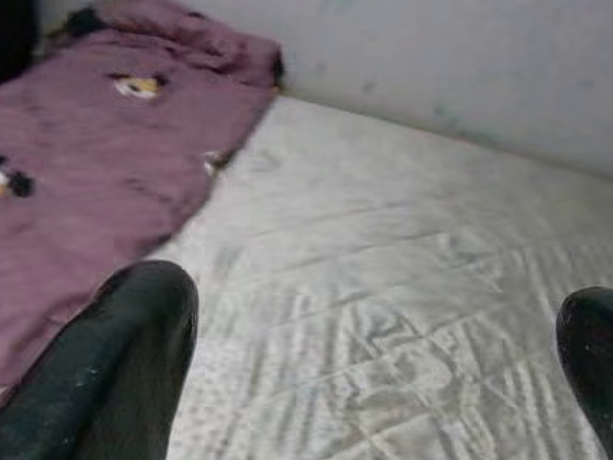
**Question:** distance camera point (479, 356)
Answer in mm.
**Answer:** 719 mm.

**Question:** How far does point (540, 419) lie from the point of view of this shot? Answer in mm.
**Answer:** 641 mm.

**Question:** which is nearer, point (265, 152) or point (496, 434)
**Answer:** Point (496, 434).

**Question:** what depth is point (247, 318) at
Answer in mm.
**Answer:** 699 mm.

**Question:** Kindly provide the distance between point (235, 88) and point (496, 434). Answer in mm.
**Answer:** 923 mm.

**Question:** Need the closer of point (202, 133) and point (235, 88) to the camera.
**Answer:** Point (202, 133).

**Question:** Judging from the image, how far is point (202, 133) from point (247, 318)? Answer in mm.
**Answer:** 470 mm.

